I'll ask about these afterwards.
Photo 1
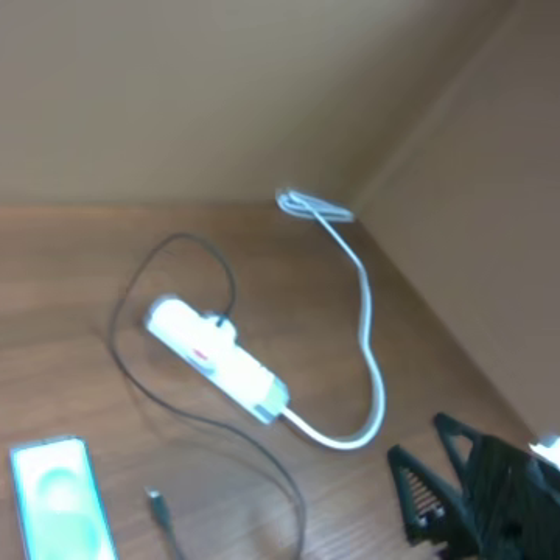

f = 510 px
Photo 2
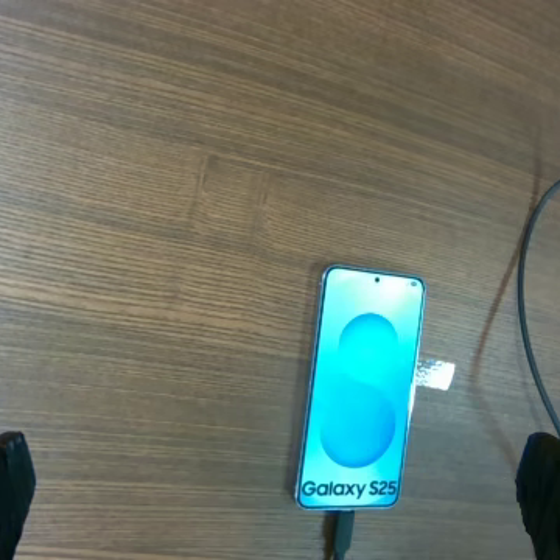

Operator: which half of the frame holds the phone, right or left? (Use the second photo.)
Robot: right
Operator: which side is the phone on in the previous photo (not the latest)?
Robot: left
